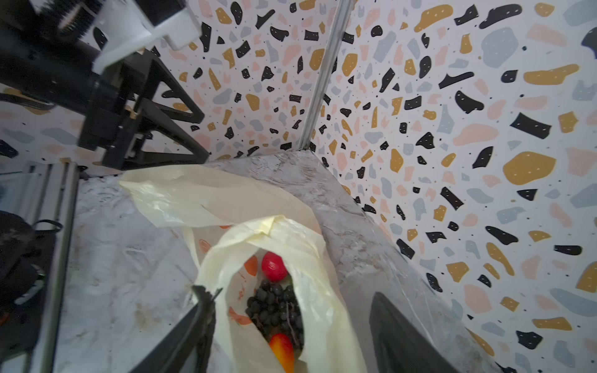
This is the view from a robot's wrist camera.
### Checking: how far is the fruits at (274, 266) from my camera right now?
Somewhere near 0.427 metres.

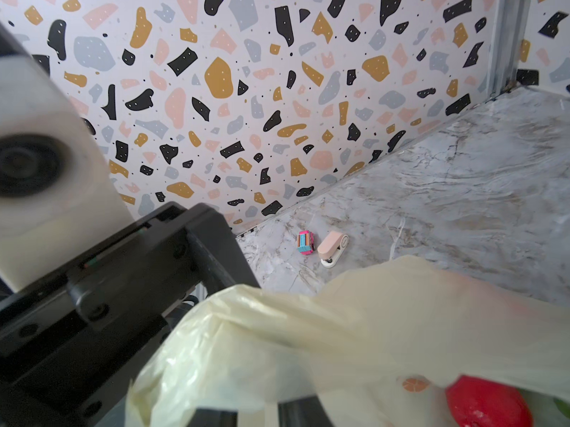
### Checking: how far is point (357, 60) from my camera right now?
Somewhere near 0.491 metres.

